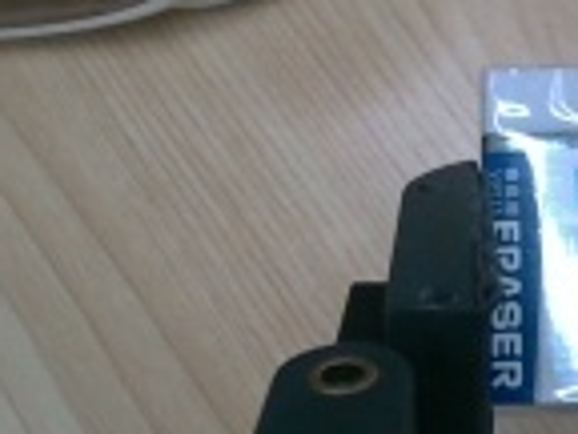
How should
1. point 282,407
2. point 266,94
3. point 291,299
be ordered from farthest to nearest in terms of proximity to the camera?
point 266,94, point 291,299, point 282,407

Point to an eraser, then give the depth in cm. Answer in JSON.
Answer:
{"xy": [551, 235], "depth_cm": 8.8}

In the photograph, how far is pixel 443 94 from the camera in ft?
0.597

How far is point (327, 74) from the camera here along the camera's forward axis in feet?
0.635

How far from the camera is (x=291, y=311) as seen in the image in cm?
17.2

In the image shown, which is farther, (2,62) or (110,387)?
(2,62)

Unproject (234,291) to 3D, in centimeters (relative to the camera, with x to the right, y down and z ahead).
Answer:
(-1.0, 1.4, 17.8)

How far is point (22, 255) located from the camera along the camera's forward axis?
198 millimetres

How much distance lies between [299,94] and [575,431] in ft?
0.305

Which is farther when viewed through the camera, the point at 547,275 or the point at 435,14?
the point at 435,14

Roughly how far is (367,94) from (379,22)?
0.063 ft

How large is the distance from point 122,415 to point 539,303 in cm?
10.7

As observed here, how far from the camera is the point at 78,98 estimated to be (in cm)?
21.2

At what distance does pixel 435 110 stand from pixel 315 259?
0.131ft

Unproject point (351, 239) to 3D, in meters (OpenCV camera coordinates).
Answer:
(0.013, 0.004, 0.174)

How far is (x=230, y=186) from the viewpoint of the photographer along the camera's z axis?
189 mm

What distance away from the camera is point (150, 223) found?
191mm

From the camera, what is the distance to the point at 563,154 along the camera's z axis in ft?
0.291
